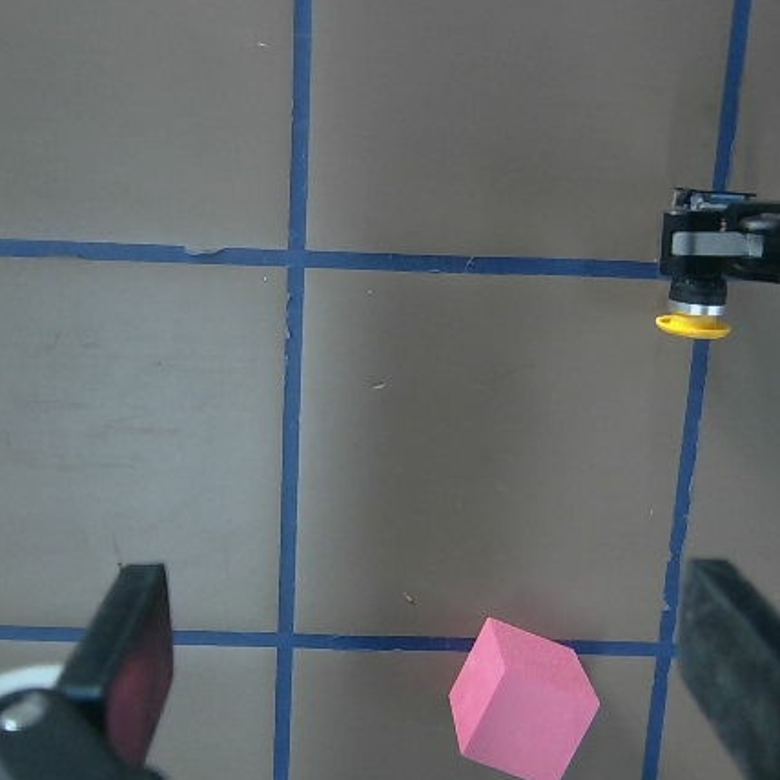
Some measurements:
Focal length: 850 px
tool tip to the button @ column 695, row 319 along axis ... 11.1 in
planar end effector move to the button @ column 695, row 319 ... Right 5.9 in and up 0.3 in
